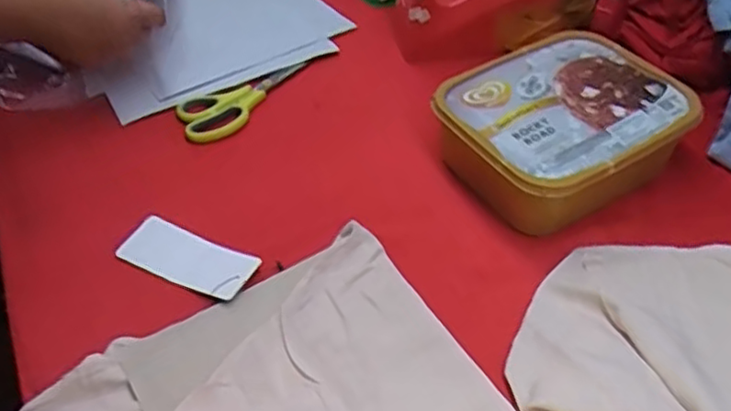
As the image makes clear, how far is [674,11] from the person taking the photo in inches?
27.05

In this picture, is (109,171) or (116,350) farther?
(109,171)

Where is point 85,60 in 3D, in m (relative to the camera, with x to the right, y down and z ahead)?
(-0.287, -0.150, 0.686)

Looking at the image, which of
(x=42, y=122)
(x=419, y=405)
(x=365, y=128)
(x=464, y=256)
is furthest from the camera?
(x=365, y=128)

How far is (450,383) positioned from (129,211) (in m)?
0.31

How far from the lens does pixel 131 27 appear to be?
2.150 feet

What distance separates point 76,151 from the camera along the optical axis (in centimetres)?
60.1

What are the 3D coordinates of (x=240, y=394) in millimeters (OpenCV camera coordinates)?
(-86, 129, 457)

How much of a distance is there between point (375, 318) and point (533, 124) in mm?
212

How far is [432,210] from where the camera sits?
0.59 metres

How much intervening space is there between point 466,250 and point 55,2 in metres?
0.41

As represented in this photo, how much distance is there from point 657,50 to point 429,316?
39.7 centimetres

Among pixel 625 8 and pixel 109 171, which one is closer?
pixel 109 171

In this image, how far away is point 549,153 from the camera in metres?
0.54

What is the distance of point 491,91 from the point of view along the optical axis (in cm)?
60.1

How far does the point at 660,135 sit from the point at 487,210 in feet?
0.51

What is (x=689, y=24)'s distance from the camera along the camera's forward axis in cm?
68.0

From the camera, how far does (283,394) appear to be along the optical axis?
0.46 meters

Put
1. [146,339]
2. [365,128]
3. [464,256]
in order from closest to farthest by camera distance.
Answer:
[146,339] < [464,256] < [365,128]

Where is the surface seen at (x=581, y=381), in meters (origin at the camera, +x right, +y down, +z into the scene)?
(0.146, 0.119, 0.452)

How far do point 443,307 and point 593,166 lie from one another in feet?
0.54

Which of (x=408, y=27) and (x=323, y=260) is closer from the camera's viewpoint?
(x=323, y=260)

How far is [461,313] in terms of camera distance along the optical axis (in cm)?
50.7
